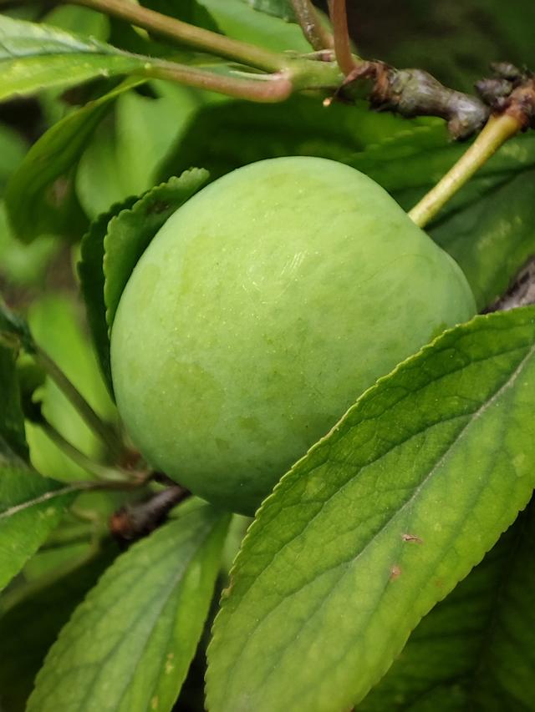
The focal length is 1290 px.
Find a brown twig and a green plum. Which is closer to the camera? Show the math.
Brown twig: at (145, 514), depth ≈ 17.2 cm
Green plum: at (272, 320), depth ≈ 12.6 cm
Compare the depths: 12.6 < 17.2
Answer: green plum
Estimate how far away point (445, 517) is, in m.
0.123
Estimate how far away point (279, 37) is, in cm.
18.4
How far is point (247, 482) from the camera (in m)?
0.132
